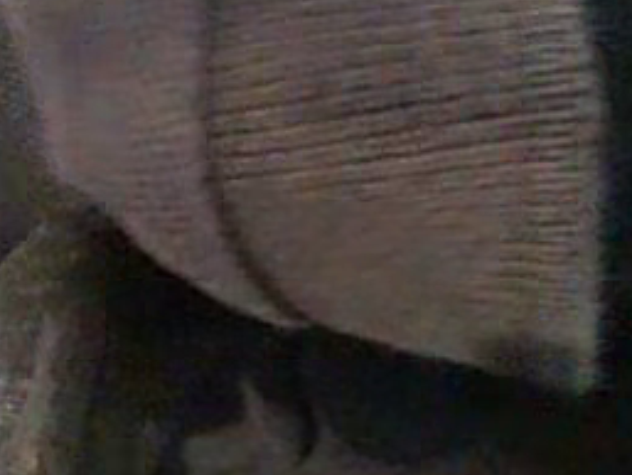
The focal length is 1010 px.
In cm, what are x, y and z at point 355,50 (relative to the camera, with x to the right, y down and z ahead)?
(0.3, -1.2, 6.5)

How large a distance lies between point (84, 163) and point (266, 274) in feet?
0.053

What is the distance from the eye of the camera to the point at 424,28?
6.5 cm

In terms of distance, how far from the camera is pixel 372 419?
4.37 inches

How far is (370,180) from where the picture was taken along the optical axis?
67 millimetres

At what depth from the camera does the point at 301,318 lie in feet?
0.257

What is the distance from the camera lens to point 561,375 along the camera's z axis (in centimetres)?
7.1

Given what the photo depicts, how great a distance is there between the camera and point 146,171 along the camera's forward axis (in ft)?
0.229

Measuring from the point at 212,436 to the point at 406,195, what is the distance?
0.184 ft

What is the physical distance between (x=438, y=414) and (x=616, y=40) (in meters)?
0.051

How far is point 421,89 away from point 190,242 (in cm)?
2.0

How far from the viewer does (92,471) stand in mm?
70

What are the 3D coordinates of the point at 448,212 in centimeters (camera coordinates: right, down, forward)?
(0.9, -0.2, 6.7)

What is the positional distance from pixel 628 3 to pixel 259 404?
60 millimetres

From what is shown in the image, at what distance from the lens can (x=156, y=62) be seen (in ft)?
0.222

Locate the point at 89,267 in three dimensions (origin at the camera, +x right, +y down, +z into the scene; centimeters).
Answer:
(-1.9, 0.2, 8.4)

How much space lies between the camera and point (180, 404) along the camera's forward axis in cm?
10.8
